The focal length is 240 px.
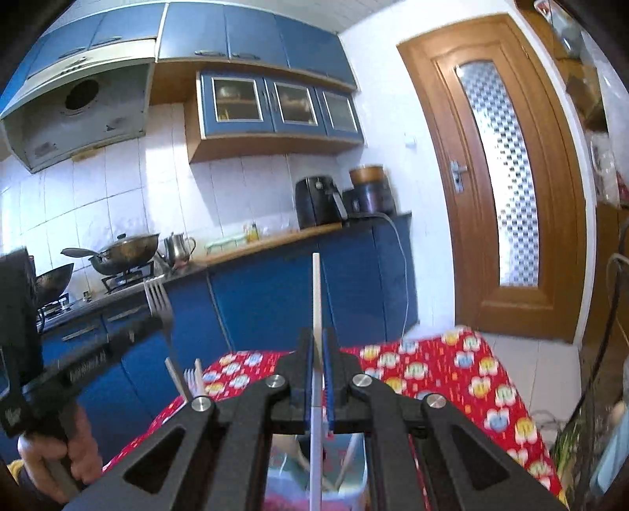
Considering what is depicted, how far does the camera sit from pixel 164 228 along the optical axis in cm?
103.0

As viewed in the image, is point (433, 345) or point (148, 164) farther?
point (148, 164)

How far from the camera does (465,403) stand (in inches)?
9.58

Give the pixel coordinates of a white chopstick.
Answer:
(315,299)

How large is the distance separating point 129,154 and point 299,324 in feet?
3.997

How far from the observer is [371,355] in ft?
1.389

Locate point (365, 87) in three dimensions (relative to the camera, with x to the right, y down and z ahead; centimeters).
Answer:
(35.7, -131.2, 130.2)

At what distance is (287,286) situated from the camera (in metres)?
0.909

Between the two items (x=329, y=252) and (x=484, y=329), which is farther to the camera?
(x=484, y=329)

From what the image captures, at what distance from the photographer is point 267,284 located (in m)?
0.854

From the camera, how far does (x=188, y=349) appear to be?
0.672 m

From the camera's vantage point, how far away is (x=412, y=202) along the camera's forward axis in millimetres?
1397

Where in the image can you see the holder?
(354, 488)

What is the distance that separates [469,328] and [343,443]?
1.476 m

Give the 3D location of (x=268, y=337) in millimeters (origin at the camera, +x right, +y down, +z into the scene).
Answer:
(-172, 237, 863)

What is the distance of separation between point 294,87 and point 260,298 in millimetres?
1206

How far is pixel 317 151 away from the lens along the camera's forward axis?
5.008 feet

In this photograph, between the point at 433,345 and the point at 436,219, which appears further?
the point at 436,219

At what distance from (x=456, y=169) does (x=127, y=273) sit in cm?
166.6
